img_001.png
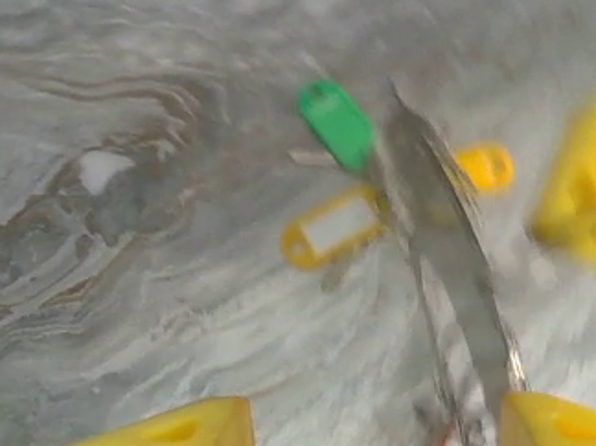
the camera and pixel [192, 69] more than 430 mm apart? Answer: nope
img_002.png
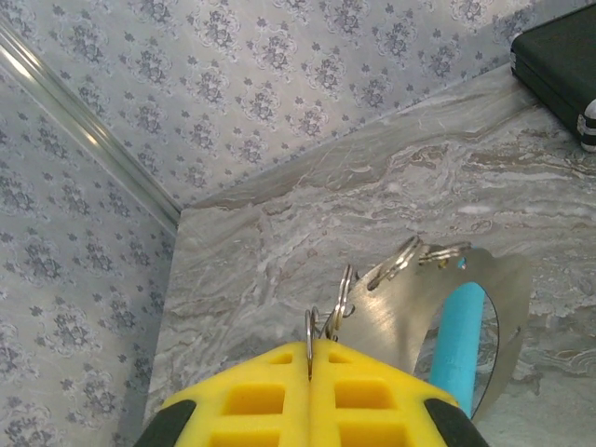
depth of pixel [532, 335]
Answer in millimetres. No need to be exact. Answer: 307
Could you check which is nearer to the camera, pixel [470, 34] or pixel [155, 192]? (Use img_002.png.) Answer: pixel [470, 34]
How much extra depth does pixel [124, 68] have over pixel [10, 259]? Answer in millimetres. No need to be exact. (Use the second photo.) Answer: 145
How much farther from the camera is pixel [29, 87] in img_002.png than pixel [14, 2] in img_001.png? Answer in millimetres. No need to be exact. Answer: 169
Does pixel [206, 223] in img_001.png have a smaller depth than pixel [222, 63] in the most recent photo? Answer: yep
